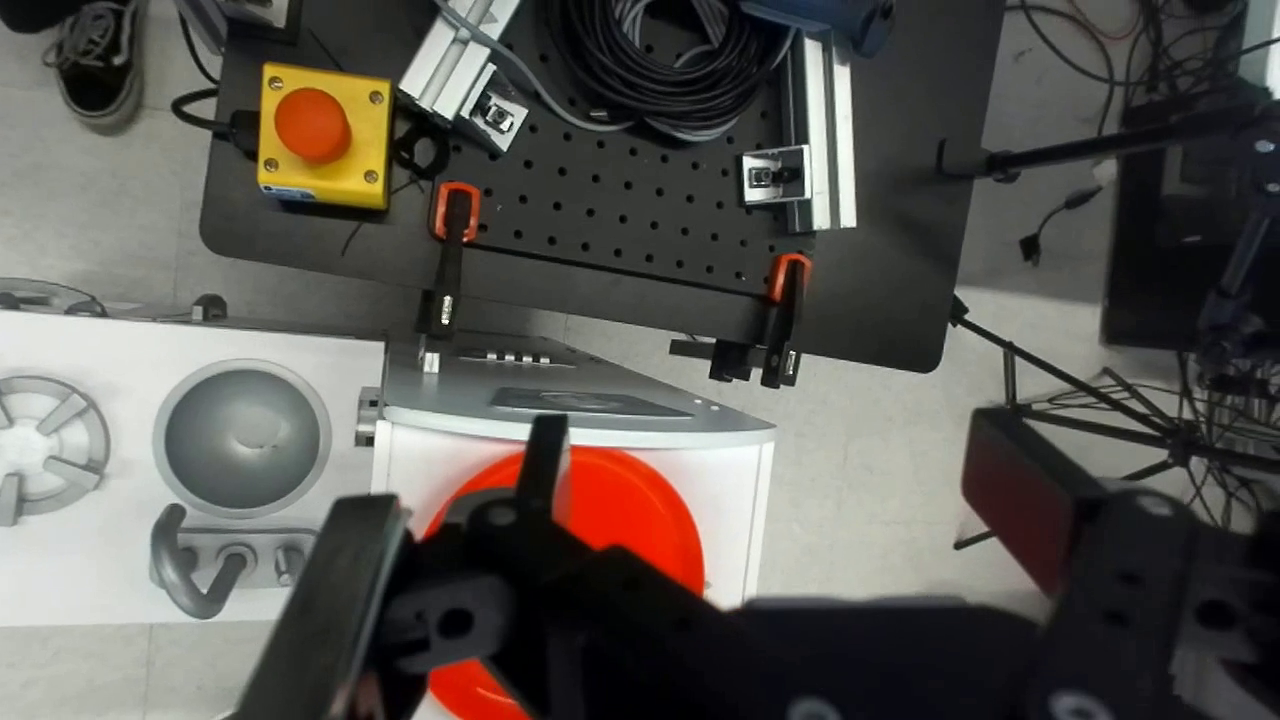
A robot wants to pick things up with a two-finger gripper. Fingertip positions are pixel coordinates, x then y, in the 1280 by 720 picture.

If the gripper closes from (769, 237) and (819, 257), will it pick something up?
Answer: No

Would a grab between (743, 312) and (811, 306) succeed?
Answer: Yes

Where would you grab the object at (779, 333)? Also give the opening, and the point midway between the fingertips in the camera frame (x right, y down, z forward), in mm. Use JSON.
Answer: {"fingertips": [[740, 334], [815, 312]], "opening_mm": 69, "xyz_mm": [112, -29, 586]}

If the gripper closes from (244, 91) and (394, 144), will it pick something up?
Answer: Yes

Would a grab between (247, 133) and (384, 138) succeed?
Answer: Yes

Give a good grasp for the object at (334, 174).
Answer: [[239, 115], [392, 142]]

